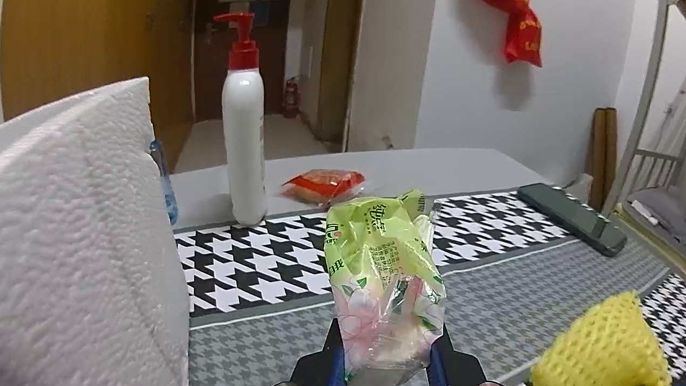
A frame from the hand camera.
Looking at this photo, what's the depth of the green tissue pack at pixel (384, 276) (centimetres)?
11.4 cm
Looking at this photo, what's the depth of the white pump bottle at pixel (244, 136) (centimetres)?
25.7 cm
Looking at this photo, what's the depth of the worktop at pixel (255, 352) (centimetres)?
19.2 cm
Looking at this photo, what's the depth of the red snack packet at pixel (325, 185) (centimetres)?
34.6 cm
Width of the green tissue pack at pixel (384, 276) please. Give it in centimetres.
3.8 cm
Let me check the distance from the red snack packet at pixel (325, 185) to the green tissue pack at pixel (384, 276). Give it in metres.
0.252 m
